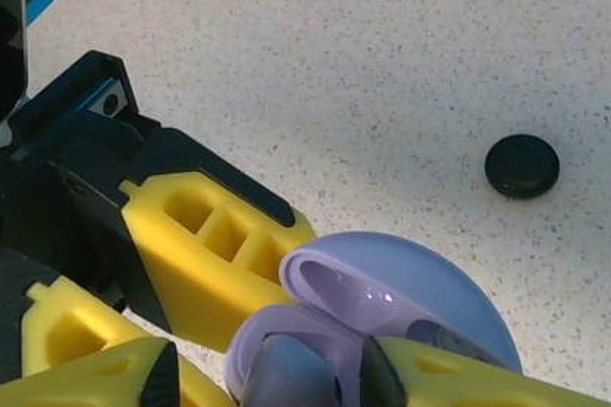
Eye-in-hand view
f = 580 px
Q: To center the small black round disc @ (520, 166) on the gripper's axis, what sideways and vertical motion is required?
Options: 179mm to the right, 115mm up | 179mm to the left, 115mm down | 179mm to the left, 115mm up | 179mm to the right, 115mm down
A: 179mm to the right, 115mm down
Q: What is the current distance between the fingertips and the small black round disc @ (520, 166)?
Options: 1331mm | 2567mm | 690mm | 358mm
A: 358mm
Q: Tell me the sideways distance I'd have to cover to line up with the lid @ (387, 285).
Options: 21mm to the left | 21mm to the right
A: 21mm to the right
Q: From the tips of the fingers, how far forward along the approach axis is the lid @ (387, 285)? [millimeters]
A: 12mm
